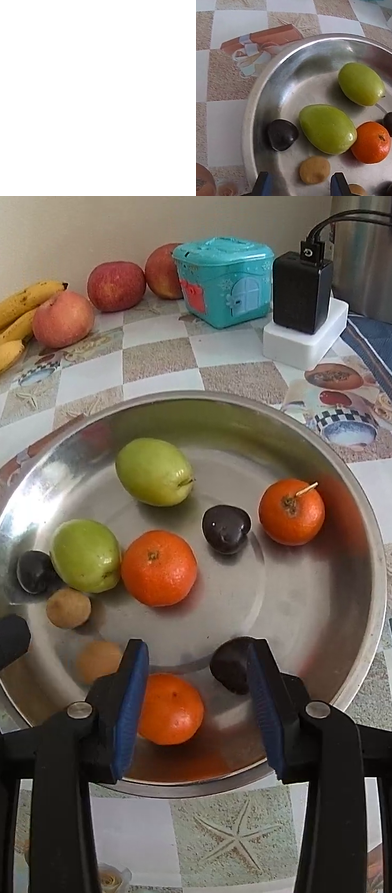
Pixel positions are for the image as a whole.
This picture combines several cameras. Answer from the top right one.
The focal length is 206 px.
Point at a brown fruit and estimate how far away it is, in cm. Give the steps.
Position in the image: (315, 170)
Edges: (298, 174), (330, 166)
Size in pixels = √((330 - 298)² + (174 - 166)²) = 33 px
Actual size ≈ 2.8 cm
Distance from the camera = focal length × actual size / size in pixels = 206 × 2.8 / 33 = 17.5 cm
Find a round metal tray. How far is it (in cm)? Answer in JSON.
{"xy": [315, 75], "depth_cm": 21.4}
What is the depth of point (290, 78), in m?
0.194
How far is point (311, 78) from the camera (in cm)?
21.2
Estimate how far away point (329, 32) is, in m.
0.244
